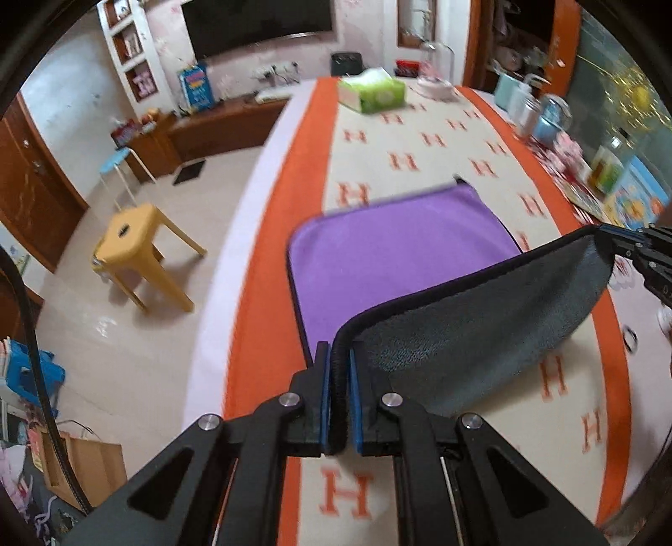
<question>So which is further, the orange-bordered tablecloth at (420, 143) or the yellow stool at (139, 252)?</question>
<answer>the yellow stool</answer>
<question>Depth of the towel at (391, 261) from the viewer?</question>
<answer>approximately 27.4 cm</answer>
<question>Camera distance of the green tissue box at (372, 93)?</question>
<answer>approximately 44.4 cm</answer>
